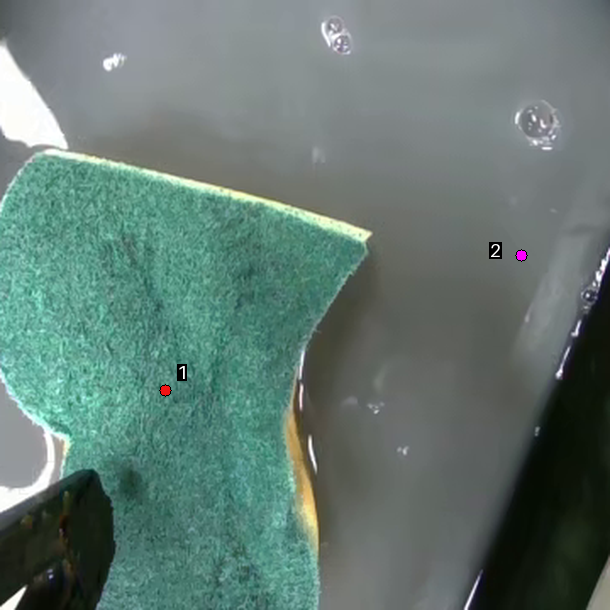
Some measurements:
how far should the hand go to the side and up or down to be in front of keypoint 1 That's 4.1 centimeters to the left and 1.1 centimeters up.
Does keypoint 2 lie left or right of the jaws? I'm going with right.
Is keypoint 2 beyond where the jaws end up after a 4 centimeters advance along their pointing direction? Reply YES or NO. YES
